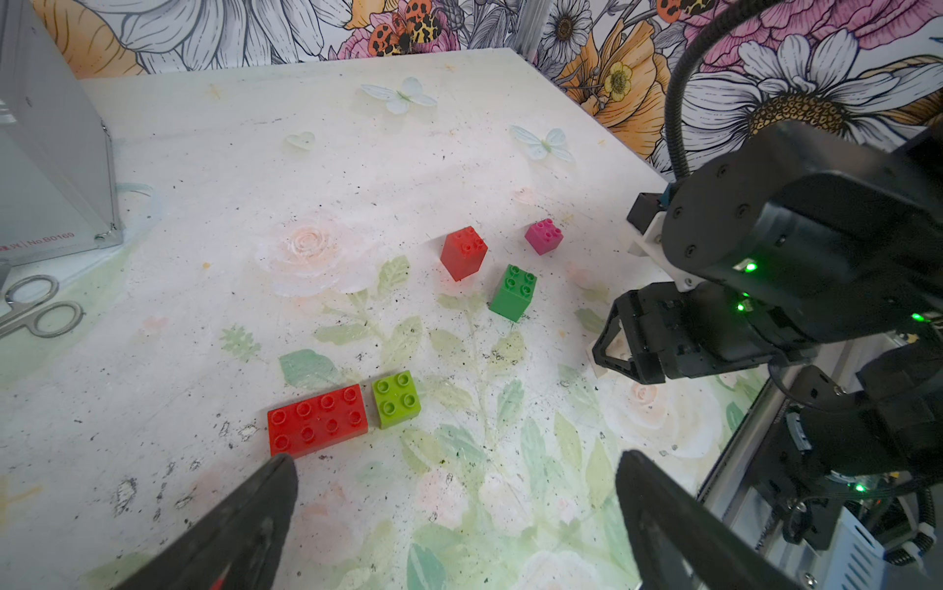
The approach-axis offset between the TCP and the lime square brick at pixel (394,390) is 5.1 inches.
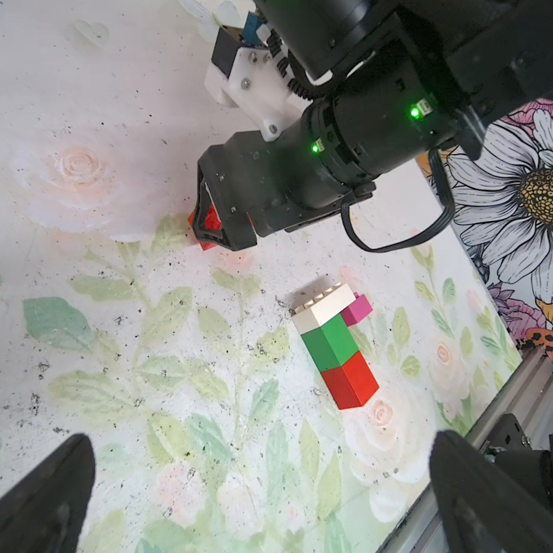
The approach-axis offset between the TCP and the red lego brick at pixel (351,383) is 7.2 inches.
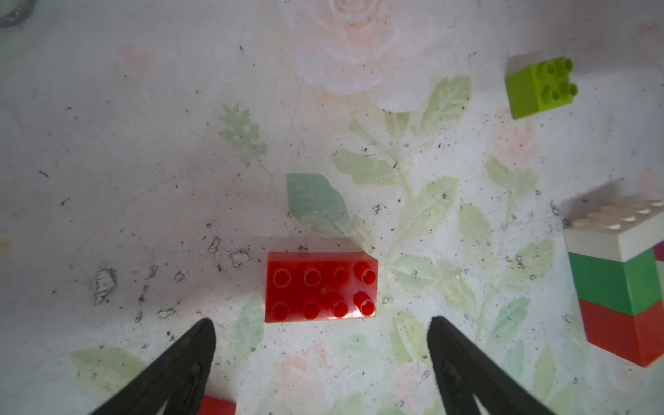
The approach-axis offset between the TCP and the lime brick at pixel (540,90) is 4.5 inches.
